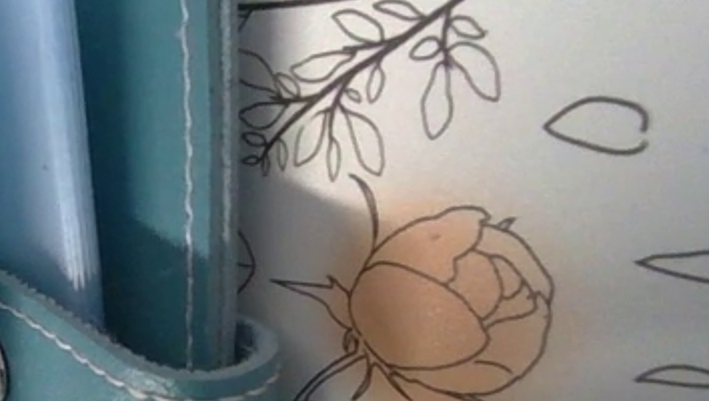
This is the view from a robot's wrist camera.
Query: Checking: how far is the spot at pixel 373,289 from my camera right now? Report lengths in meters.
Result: 0.078 meters
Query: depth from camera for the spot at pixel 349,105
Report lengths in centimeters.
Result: 7.6 centimeters
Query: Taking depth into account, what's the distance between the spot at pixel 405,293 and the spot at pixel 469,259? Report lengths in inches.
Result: 0.3 inches
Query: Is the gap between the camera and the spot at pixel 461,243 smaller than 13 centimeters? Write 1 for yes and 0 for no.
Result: 1
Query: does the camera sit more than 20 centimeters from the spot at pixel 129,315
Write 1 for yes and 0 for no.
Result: 0
